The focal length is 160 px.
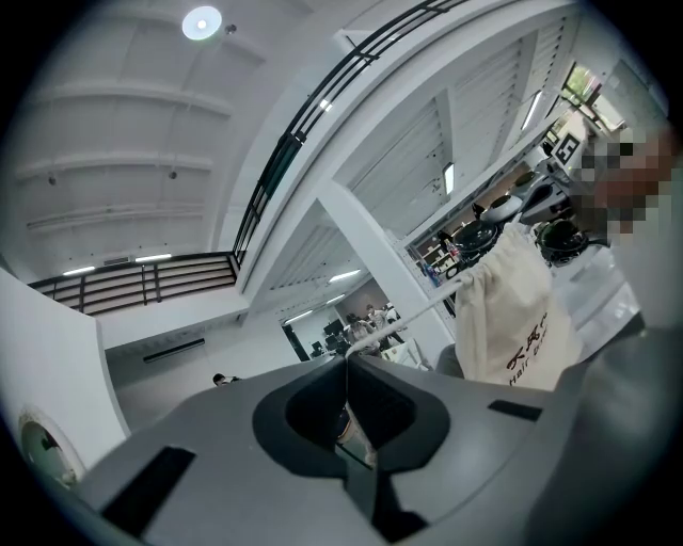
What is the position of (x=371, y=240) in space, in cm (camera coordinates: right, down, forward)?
(20.0, -25.5, 114.6)

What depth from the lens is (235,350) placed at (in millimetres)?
2894

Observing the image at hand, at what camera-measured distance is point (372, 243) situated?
1.147m

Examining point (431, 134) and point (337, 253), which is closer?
point (431, 134)

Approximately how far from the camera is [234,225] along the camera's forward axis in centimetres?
404.7

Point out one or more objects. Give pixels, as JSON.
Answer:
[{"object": "white drawstring", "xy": [417, 310]}]

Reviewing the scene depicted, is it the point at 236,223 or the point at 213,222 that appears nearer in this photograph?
the point at 213,222

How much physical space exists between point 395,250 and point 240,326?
148.15 inches

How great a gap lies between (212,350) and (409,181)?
4.805 metres

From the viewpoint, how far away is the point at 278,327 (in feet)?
13.086

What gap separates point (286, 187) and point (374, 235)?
102.1cm

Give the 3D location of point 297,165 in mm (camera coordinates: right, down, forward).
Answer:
(-441, -1030, 1309)

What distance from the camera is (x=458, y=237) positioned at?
1.059m

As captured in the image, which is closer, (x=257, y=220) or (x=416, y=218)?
(x=257, y=220)

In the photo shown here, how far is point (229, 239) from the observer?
168.63 inches

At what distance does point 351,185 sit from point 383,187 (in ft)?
2.044

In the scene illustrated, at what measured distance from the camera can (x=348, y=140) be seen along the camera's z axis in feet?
3.552

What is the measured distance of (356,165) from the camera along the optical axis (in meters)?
1.250
